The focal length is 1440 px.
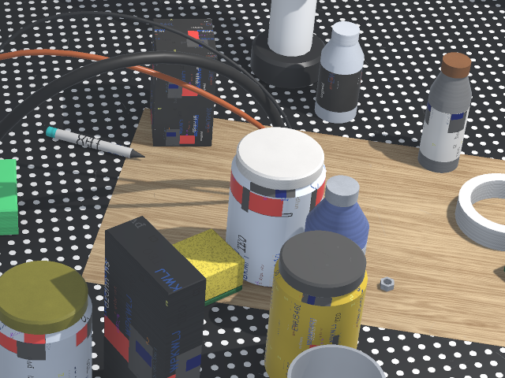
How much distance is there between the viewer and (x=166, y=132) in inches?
61.04

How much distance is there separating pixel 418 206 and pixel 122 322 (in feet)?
1.40

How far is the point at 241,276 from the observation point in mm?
1374

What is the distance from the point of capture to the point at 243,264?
136.6 centimetres

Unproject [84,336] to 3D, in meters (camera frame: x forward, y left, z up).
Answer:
(1.187, 0.139, -0.122)

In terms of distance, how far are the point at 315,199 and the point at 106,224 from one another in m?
0.23

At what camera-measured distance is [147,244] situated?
116.4cm

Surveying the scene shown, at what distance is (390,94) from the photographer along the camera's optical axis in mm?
1674

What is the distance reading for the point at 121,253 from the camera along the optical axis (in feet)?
3.82

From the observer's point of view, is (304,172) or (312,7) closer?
(304,172)

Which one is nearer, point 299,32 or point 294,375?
point 294,375

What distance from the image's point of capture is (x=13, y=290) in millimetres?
1177

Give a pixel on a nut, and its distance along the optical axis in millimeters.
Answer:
[387, 283], 1410 millimeters

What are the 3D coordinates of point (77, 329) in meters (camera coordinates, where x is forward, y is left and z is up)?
(1.174, 0.143, -0.115)

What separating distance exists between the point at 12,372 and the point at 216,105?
0.53 m

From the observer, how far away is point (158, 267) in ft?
3.75

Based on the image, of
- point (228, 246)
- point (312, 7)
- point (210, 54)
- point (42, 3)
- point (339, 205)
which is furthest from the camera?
point (42, 3)

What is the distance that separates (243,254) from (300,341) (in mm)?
161
